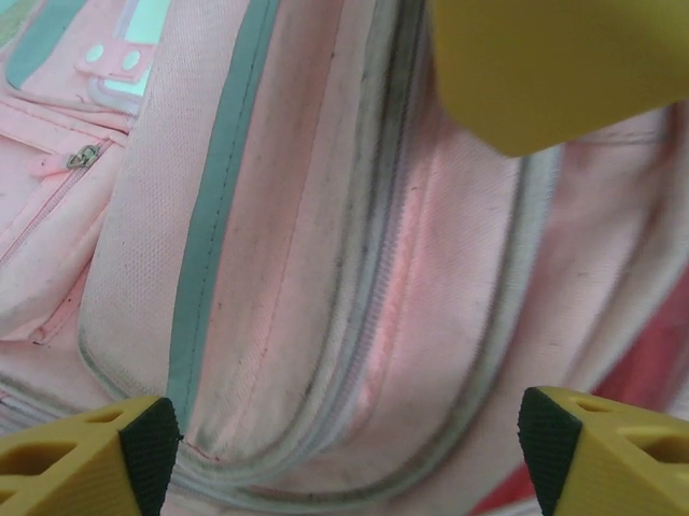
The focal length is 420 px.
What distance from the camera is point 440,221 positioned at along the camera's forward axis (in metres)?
0.11

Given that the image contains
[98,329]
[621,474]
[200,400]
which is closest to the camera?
[621,474]

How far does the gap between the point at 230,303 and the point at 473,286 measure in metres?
0.07

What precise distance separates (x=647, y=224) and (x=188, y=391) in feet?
0.44

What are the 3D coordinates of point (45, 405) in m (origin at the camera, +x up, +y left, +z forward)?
(-0.060, 0.120, 0.170)

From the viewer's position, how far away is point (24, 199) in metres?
0.21

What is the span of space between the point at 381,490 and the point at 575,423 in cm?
7.9

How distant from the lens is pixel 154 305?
15.4cm

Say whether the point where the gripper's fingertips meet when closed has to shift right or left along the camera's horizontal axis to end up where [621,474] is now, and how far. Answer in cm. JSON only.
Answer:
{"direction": "right", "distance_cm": 3.9}

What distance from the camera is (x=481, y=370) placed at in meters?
0.11

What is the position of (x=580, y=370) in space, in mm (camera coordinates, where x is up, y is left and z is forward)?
(-30, -63, 111)

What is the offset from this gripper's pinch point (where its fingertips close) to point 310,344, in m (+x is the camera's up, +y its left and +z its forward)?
(0.011, 0.010, 0.021)

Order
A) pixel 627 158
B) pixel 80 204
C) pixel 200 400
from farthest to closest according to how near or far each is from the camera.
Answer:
pixel 80 204 → pixel 200 400 → pixel 627 158

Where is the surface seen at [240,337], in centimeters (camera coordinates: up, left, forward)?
(-2.4, 3.0, 12.6)

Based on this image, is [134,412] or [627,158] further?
[627,158]

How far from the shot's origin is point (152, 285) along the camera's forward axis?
0.15 meters

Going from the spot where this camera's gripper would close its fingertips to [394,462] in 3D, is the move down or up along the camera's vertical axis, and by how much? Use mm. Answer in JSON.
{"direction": "down", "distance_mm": 28}

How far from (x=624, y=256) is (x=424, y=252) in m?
0.05

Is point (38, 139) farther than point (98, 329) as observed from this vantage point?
Yes

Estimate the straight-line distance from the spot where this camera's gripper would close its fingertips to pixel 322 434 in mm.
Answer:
30

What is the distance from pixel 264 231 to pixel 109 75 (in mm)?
187

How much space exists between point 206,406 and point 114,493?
0.192 ft

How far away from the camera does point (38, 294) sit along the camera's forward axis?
0.19 metres

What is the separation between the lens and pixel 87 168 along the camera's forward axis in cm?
21.7

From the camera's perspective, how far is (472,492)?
125 mm

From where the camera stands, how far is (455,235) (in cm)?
10.9

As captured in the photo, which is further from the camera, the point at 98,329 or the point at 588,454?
the point at 98,329
